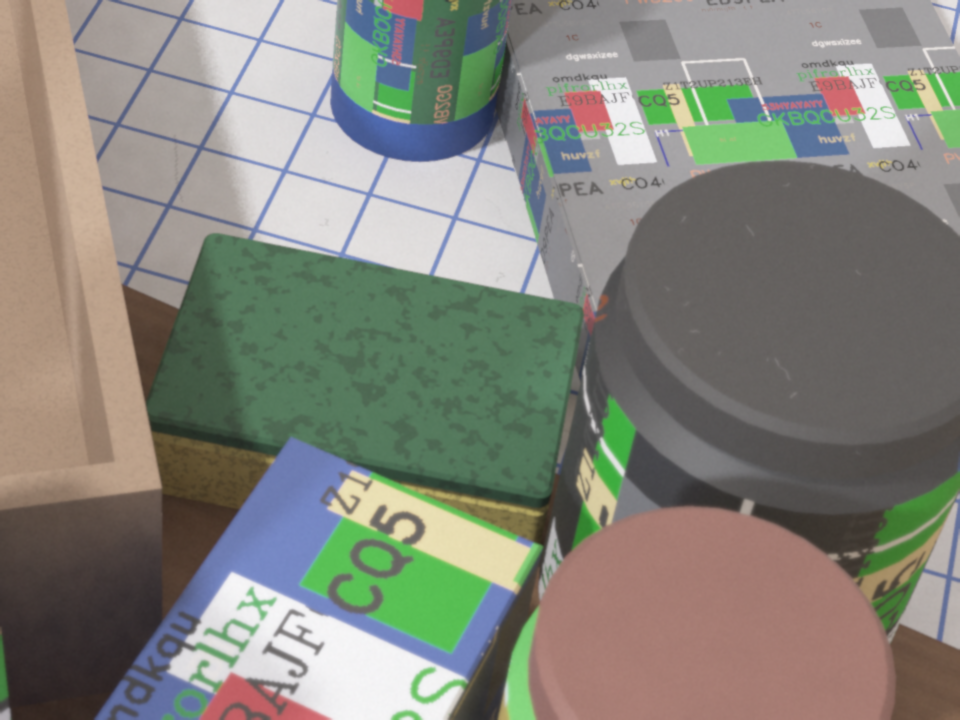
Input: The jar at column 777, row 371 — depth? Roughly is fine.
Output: 42 cm
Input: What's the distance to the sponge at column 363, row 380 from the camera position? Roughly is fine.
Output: 52 cm
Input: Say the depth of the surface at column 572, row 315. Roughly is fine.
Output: 54 cm
